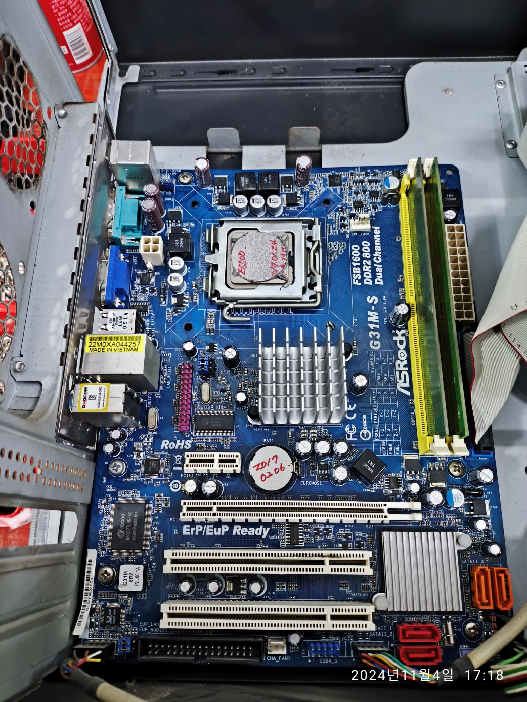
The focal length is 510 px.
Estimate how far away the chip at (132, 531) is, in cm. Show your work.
Edge pixels: (132, 501), (132, 554)
Actual size ~ 2.4 cm
Size in pixels = 554 - 501 = 53 px
Distance = focal length * actual size / size in pixels = 510 * 2.4 / 53 = 23.1 cm
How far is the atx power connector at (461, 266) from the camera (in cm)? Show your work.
Edge pixels: (454, 223), (465, 321)
Actual size ~ 4.9 cm
Size in pixels = sqrt((465 - 454)**2 + (321 - 223)**2) = 99 px
Distance = focal length * actual size / size in pixels = 510 * 4.9 / 99 = 25.2 cm
